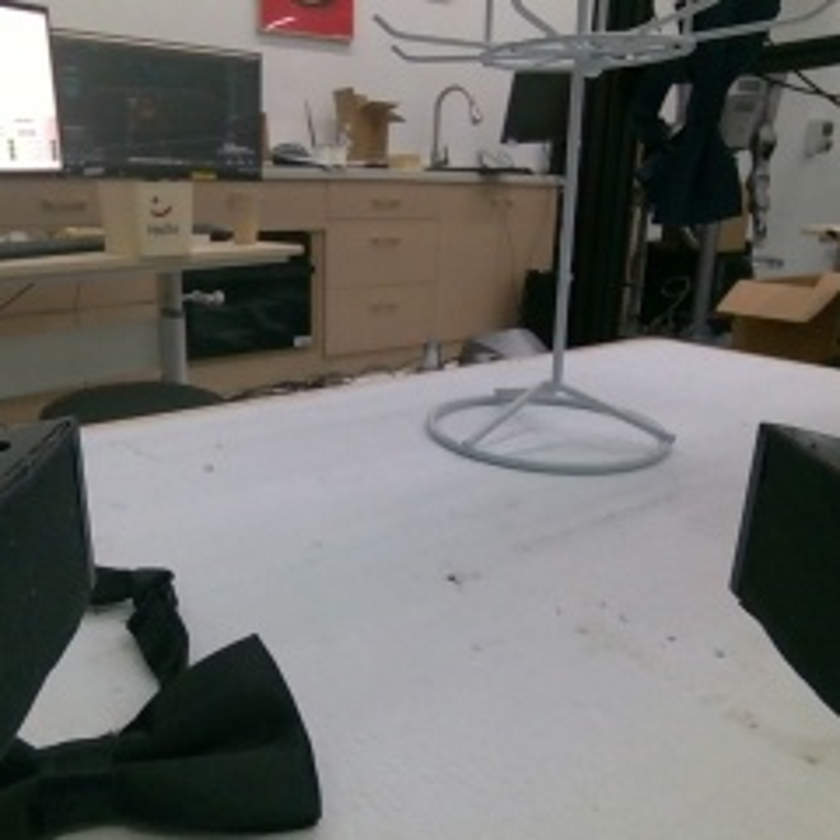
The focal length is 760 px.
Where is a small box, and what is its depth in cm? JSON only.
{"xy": [141, 204], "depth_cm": 146.4}
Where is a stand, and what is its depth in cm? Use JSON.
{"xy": [586, 50], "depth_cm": 37.8}
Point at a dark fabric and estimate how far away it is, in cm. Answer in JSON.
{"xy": [687, 169], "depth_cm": 39.3}
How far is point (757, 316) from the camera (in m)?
2.094
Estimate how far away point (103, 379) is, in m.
2.016
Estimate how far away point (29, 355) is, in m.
1.828
